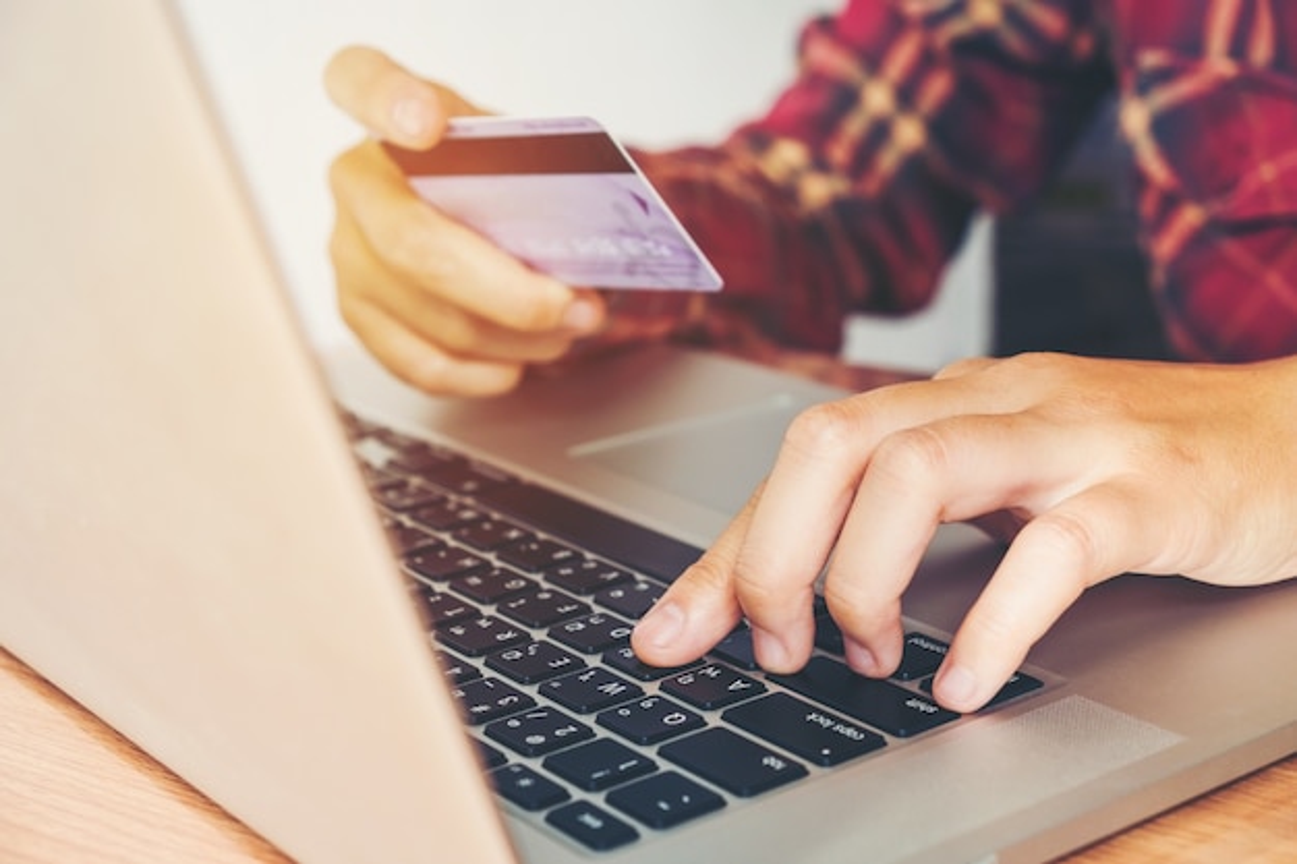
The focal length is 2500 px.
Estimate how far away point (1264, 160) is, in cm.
78.9
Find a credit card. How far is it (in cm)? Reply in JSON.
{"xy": [558, 204], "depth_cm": 59.6}
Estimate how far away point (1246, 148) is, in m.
0.792
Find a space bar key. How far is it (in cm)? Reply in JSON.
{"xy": [593, 529], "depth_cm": 56.7}
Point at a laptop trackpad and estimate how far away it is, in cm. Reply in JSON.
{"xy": [701, 452], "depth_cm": 63.4}
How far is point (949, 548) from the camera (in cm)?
54.9
